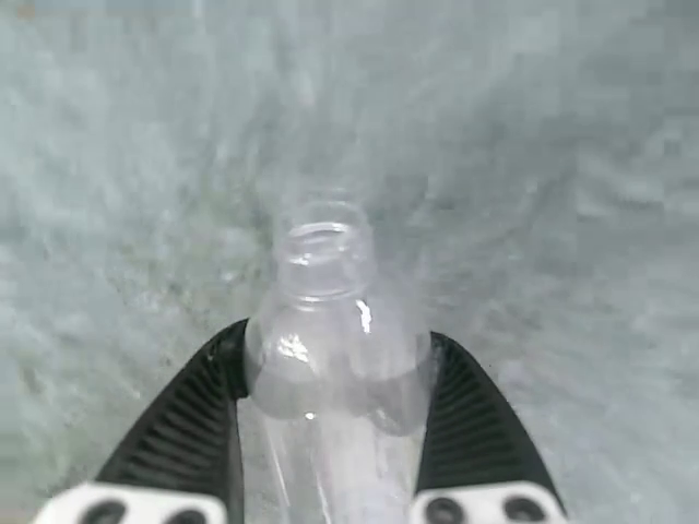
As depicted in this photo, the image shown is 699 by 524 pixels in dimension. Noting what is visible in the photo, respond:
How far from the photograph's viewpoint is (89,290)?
16.3 cm

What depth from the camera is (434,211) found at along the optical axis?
0.148 meters

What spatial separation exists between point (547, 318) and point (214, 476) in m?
0.119

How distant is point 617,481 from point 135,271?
19.6 cm

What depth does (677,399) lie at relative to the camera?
0.178 metres

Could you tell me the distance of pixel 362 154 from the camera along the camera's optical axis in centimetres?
14.1

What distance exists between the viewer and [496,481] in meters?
0.083

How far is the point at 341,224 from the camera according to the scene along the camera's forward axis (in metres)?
0.143

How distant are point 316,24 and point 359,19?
0.037 ft

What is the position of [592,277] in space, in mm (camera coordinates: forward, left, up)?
(157, -74, -5)

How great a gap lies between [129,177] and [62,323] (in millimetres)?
61

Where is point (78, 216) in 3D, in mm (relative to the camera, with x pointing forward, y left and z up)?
(152, 86, 14)

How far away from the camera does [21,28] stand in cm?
13.0

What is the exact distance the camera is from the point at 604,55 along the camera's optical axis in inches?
5.05

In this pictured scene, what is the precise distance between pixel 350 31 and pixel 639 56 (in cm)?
7.5

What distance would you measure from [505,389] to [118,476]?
0.134m

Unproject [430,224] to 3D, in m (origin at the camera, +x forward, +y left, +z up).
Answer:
(0.150, -0.022, 0.012)

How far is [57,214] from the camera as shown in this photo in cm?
15.2
